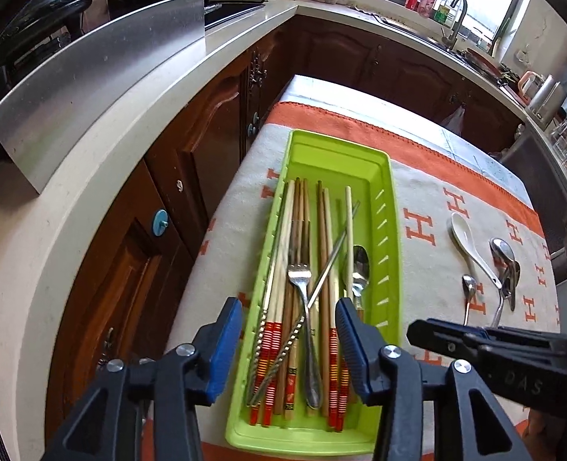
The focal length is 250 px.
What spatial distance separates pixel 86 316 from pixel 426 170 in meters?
0.490

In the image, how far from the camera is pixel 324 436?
146mm

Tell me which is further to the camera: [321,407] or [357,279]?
[357,279]

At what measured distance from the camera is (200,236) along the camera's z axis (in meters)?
0.490

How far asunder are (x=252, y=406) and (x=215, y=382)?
127mm

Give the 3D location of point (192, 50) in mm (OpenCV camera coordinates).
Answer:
(-127, -256, 262)

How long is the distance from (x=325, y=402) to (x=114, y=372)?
0.170 metres

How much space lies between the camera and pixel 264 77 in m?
0.542

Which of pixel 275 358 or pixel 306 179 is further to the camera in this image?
pixel 306 179

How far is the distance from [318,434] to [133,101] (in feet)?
1.143

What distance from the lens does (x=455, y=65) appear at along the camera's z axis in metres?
0.598

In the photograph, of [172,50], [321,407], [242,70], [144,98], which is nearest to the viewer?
[321,407]

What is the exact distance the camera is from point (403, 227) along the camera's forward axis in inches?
10.69

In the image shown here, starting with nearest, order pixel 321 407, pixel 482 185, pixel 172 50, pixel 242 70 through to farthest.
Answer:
pixel 321 407 < pixel 172 50 < pixel 482 185 < pixel 242 70

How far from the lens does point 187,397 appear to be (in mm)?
55

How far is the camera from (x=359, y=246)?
233mm

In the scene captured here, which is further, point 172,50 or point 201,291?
point 172,50

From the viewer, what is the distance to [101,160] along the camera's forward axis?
5.81 inches

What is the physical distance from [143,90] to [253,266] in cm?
22.2

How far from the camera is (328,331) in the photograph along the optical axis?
0.197 m

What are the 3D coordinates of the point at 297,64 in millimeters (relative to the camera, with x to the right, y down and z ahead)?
(55, -658, 811)

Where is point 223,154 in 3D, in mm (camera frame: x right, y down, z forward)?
(-131, -168, 510)

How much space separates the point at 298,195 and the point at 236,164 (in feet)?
1.397
